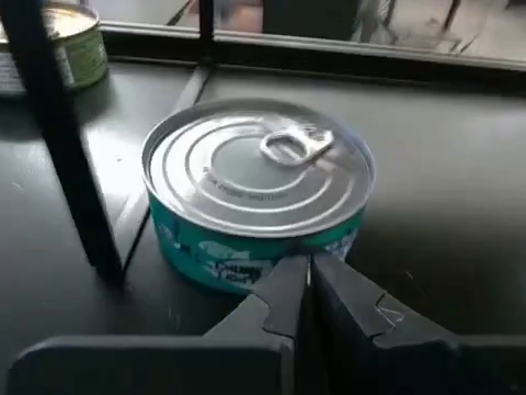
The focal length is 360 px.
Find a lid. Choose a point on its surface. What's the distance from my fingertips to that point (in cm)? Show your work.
Where the fingertips would meet: at (308, 263), depth ≈ 11.0 cm
Lid: at (259, 169), depth ≈ 12.7 cm
Forward = object depth - fingertip depth = 12.7 - 11.0 = 1.7 cm
Right of the fingertips ≈ -1.6 cm
Down from the fingertips ≈ -3.0 cm
Straight-line distance = √(forward² + right² + down²) = √(1.7² + (-1.6)² + (-3.0)²) = 3.8 cm
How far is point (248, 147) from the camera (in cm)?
13.4
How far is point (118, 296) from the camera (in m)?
0.123
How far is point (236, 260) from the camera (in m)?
0.113
